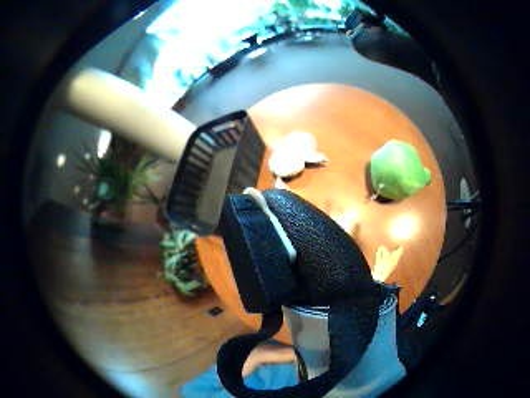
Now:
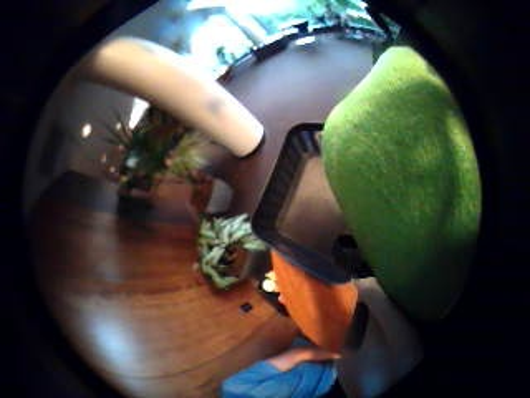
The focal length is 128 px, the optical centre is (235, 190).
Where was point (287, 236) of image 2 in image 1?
[210, 220]
